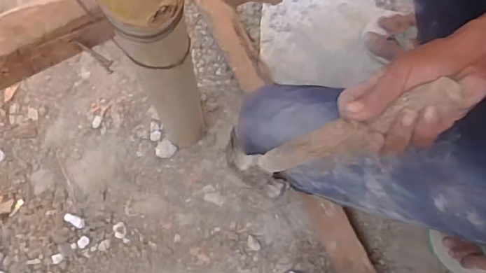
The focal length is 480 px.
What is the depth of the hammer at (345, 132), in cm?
53.5
